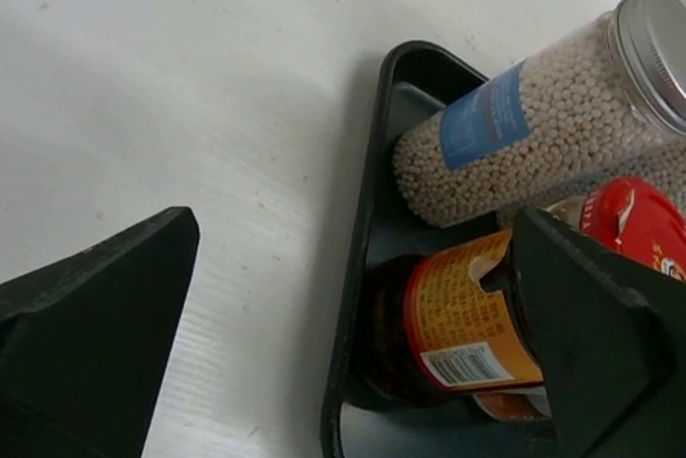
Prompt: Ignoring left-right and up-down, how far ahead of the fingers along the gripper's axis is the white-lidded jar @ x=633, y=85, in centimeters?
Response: 7.5

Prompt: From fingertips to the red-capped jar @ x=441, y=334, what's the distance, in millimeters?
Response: 91

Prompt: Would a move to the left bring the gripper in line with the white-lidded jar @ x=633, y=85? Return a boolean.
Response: False

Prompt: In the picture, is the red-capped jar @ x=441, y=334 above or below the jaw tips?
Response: Below

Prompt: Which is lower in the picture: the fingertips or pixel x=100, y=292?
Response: Pixel x=100, y=292

